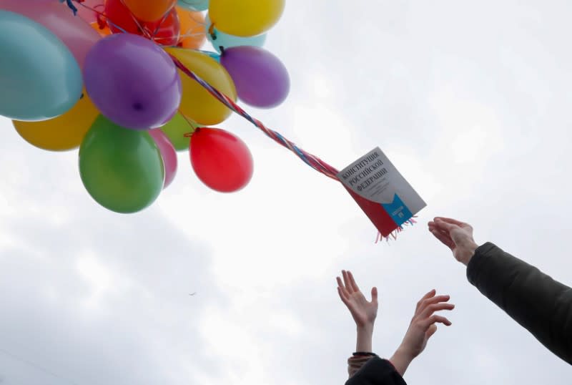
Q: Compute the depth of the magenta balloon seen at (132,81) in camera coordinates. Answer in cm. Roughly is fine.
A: 128 centimeters, roughly.
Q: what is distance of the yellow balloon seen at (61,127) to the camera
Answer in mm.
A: 1535 millimeters.
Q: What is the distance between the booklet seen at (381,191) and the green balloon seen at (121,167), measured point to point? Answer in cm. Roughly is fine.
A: Roughly 66 centimeters in a straight line.
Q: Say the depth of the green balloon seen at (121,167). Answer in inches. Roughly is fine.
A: I'd say 56 inches.
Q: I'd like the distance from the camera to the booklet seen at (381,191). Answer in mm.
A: Looks like 1370 millimeters.
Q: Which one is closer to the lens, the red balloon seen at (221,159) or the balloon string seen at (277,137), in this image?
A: The balloon string is closer.
